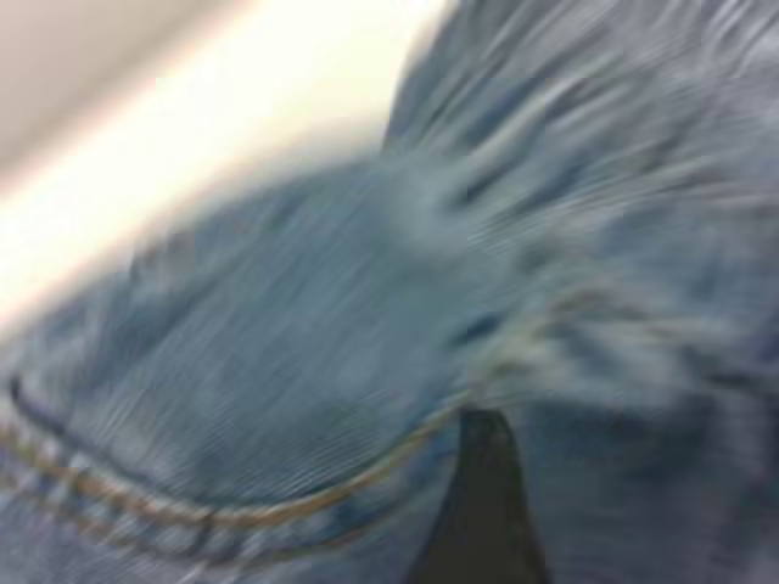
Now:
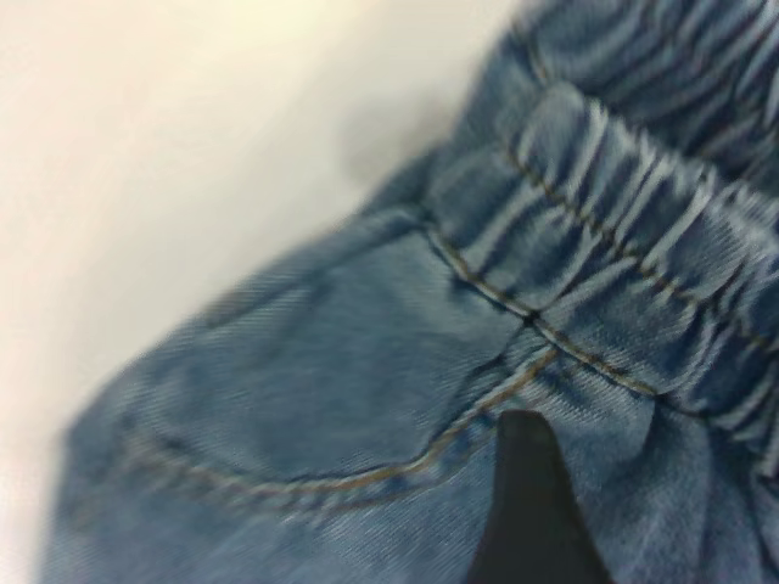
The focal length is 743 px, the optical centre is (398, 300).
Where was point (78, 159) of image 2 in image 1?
out of view
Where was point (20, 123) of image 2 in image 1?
out of view
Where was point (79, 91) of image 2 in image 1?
out of view
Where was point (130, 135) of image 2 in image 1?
out of view
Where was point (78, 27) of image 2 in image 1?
out of view
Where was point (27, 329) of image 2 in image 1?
out of view
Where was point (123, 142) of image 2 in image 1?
out of view
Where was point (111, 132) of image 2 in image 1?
out of view
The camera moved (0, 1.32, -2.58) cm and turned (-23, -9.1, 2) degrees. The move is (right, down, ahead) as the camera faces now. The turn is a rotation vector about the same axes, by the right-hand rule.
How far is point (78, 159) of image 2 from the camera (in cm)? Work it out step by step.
Match in image 1: out of view, so can't triangulate
Estimated depth ≈ 23.6 cm
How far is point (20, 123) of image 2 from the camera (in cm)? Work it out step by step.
Match in image 1: out of view, so can't triangulate
Estimated depth ≈ 23.6 cm
